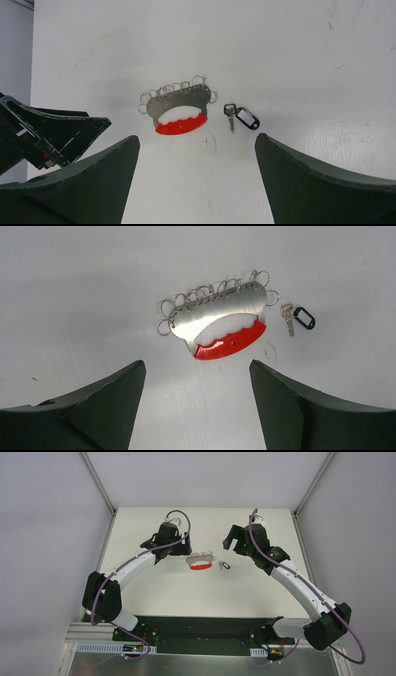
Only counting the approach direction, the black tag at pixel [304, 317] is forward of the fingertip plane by 15.5 cm.
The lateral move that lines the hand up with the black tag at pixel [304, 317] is 16.8 cm to the right.
